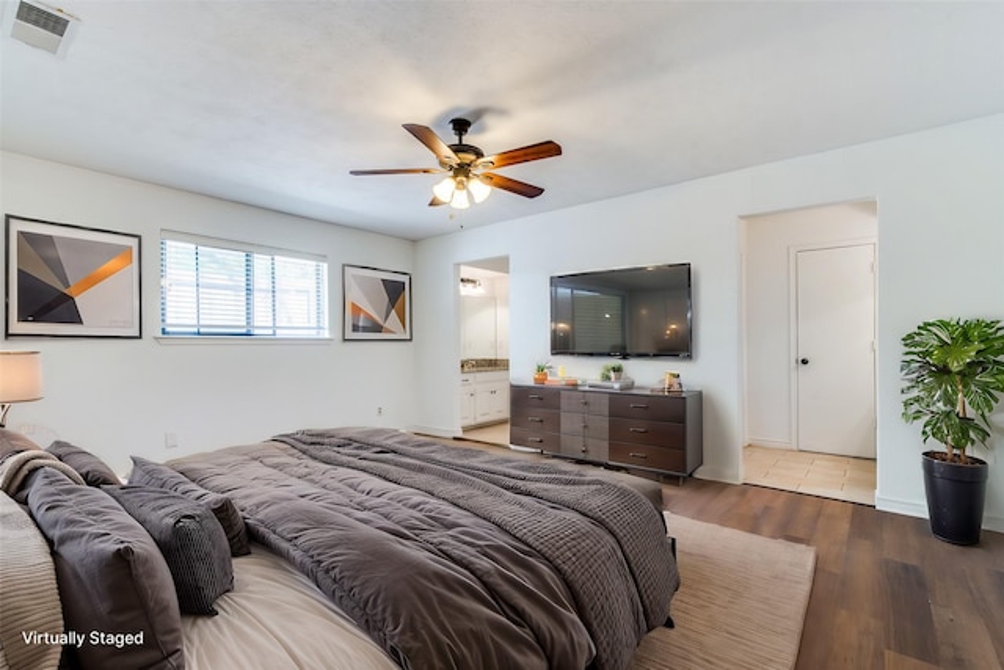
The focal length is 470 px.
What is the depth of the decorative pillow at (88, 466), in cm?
163.6
